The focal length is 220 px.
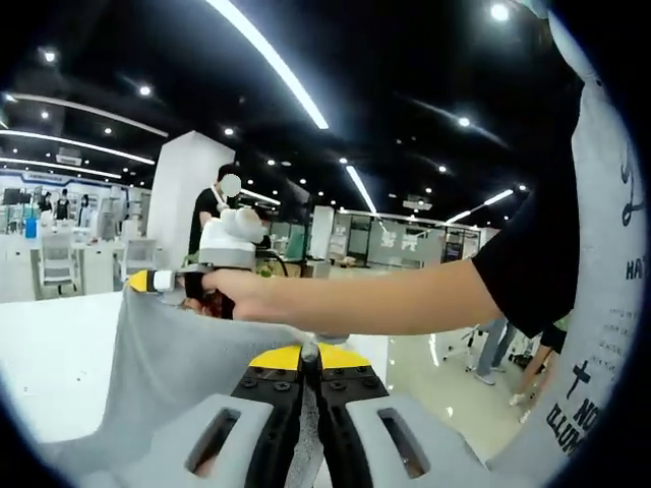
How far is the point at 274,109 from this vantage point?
2.614 metres

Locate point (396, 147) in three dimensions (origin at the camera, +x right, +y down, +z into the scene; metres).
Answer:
(1.368, -1.736, 3.309)

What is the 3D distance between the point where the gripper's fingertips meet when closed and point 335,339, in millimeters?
635

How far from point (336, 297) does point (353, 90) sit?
278.6cm

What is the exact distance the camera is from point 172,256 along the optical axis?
2.623 metres

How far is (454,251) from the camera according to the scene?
5476 millimetres

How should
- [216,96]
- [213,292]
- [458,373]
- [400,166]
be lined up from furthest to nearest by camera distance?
[400,166]
[216,96]
[458,373]
[213,292]

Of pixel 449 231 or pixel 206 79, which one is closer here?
pixel 206 79

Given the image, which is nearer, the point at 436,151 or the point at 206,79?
the point at 206,79

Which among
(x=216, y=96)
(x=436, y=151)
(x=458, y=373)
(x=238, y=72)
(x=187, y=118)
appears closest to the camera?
(x=458, y=373)

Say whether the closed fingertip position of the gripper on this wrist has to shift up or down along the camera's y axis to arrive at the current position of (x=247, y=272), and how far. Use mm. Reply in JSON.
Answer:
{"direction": "up", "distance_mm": 26}

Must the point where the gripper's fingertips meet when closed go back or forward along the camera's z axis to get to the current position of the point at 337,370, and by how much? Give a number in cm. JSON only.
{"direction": "back", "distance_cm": 4.3}

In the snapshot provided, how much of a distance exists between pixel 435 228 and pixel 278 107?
17.368 ft

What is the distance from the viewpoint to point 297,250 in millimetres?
2009

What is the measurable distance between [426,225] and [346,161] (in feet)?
10.878

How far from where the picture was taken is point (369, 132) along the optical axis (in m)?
3.012

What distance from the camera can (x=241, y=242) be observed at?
0.227 meters

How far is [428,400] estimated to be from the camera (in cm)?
132.5

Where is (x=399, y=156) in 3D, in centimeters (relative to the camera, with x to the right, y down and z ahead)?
(151.2, -169.5, 355.3)

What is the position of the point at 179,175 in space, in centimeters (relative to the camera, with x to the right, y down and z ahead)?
(-215.8, -112.4, 273.3)

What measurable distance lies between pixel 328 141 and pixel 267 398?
3.853 metres

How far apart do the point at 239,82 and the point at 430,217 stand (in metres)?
5.821

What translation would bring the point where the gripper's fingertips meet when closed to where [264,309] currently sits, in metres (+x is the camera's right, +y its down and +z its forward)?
(-0.044, 0.005, 0.058)

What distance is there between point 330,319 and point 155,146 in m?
5.119

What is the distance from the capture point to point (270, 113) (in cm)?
271.3

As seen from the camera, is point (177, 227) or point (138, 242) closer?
point (138, 242)

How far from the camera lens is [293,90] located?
174.3 cm
